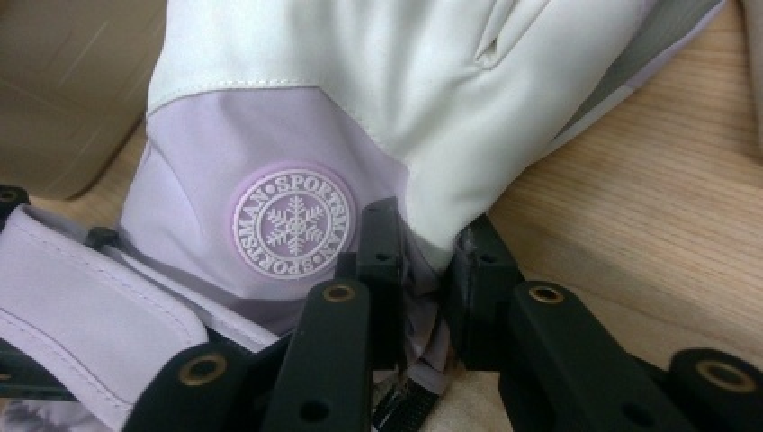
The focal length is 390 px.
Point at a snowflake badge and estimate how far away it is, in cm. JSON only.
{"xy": [292, 216], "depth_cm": 9.0}
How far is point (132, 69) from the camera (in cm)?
19.2
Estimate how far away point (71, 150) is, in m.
0.19
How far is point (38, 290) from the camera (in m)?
0.09
